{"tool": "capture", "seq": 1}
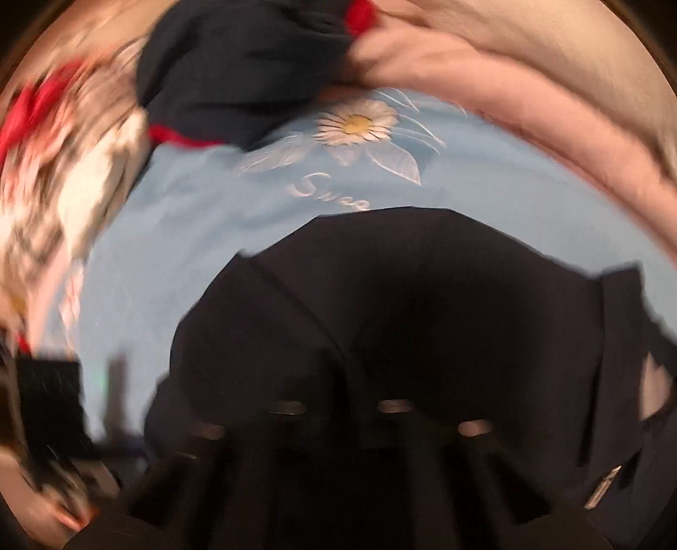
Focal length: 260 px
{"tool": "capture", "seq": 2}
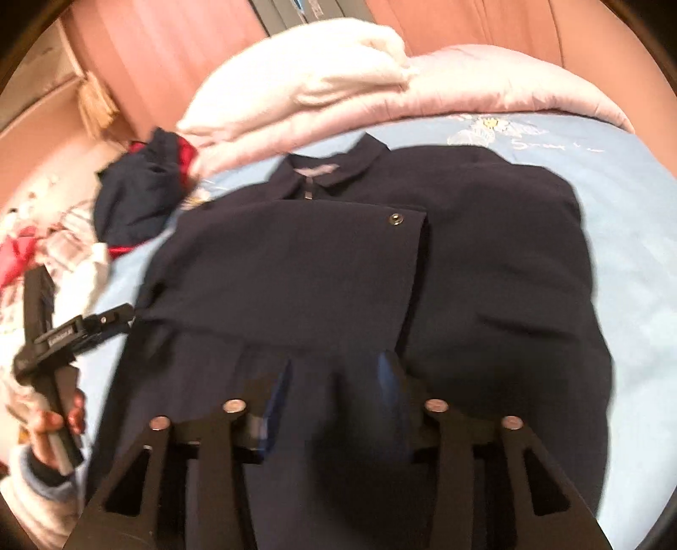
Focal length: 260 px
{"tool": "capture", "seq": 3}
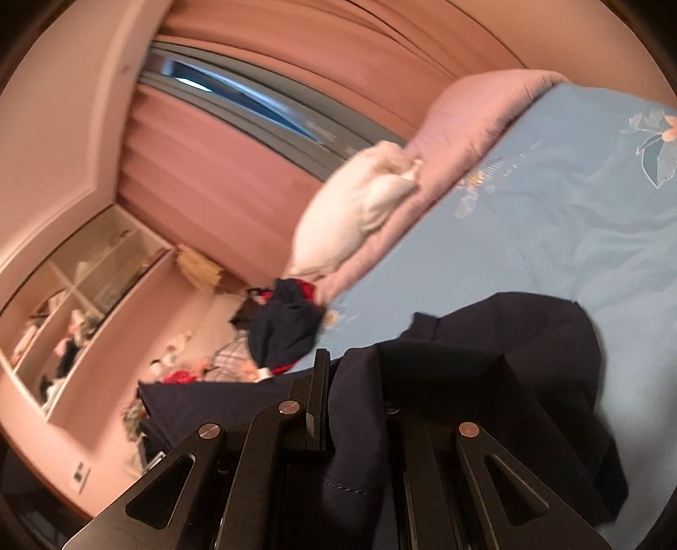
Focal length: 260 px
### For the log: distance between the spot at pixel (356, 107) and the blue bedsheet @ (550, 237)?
120.1 cm

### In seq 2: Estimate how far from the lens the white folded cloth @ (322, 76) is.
40.4 cm

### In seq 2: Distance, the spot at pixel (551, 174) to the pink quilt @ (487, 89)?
34.0 cm

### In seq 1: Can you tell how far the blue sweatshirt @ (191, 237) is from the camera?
24.3 cm

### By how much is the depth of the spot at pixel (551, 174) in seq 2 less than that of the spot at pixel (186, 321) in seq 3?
149.3 cm

